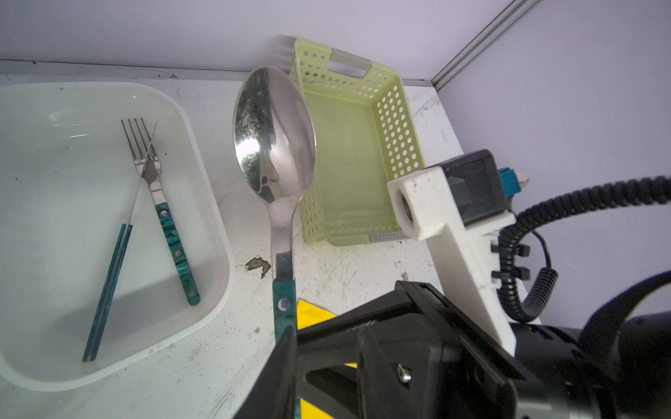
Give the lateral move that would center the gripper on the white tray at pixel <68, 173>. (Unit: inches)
From here, 10.8 in left.
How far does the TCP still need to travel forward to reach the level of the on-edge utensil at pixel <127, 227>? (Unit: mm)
Something like 158 mm.
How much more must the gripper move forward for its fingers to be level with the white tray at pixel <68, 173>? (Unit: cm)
Estimated 18.1 cm.
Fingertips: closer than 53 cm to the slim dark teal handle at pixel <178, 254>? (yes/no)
yes
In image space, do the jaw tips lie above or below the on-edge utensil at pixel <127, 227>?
In the picture, the jaw tips are below the on-edge utensil at pixel <127, 227>.
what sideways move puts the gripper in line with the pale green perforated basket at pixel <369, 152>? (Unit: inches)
Should be 3.3 in right.
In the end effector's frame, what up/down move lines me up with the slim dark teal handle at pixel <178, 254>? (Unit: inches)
Move 3.0 in down.
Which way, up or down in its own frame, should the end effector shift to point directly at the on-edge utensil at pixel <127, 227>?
The gripper should go down.
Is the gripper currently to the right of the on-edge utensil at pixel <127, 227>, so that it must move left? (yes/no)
yes
